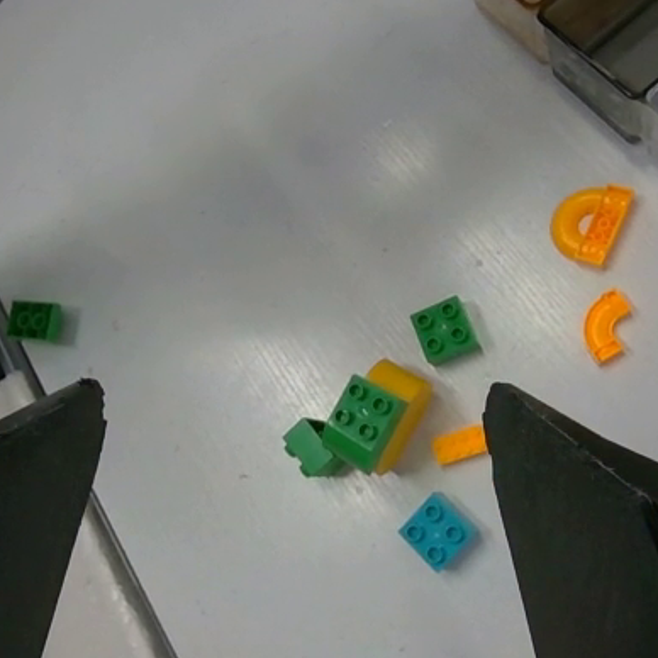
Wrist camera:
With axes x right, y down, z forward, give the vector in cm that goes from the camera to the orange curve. (16.3, 0.5, 37.5)
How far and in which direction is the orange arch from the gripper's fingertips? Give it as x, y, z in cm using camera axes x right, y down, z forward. (16.7, -7.0, 23.8)
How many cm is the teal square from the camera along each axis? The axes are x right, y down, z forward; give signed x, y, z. (6.9, 12.3, 37.7)
